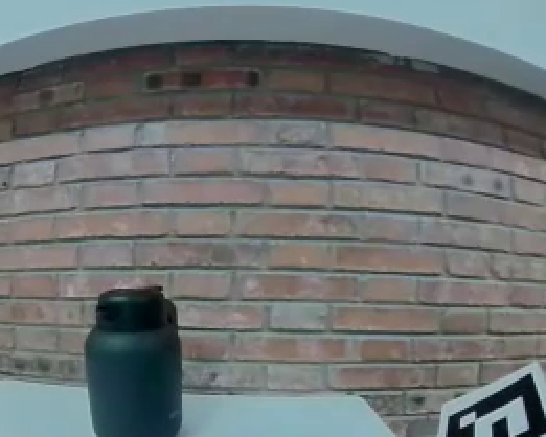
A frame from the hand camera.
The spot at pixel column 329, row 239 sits 600 mm from the camera.
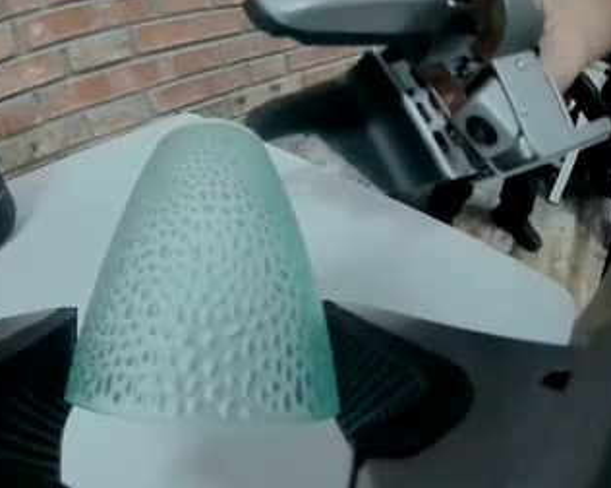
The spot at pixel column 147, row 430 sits 143 mm from the camera.
